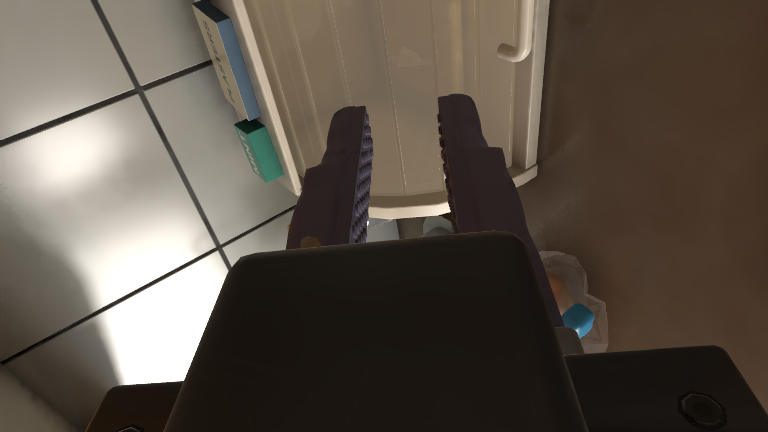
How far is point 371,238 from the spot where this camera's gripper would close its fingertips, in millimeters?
581

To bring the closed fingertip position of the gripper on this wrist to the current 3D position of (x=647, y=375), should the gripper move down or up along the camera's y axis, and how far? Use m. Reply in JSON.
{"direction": "down", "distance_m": 0.049}

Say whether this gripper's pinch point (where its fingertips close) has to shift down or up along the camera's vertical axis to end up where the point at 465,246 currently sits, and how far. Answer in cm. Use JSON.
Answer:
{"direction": "down", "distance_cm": 3.3}

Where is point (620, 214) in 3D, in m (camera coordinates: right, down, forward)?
(0.183, -0.001, 0.387)

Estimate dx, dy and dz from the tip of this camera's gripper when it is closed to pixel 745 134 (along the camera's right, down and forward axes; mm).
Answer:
(197, -15, 116)

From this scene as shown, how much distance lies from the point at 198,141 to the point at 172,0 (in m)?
0.135

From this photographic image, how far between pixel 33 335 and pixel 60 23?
0.314m

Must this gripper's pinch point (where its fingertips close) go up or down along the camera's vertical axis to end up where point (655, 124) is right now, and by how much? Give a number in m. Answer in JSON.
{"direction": "up", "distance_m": 0.029}

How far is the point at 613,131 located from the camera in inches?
13.97

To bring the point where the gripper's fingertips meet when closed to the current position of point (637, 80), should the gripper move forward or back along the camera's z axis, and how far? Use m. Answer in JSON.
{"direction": "forward", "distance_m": 0.155}

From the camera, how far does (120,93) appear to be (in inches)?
17.59

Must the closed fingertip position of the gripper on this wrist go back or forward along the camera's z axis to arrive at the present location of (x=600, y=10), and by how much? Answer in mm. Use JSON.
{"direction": "forward", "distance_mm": 152}

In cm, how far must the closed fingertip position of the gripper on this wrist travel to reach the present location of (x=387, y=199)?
26.2

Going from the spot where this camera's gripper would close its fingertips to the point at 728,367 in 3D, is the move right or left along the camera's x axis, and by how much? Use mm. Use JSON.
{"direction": "right", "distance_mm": 33}

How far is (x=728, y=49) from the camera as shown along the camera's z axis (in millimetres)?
268

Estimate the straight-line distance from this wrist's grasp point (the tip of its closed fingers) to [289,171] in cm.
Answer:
28.8

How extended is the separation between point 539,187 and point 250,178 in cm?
31.6

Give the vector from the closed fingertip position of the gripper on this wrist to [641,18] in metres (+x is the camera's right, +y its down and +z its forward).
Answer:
(0.147, -0.087, 0.133)

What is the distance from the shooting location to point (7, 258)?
0.459 meters

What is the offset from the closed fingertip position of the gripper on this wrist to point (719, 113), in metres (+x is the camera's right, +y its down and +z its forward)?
(0.186, -0.029, 0.122)
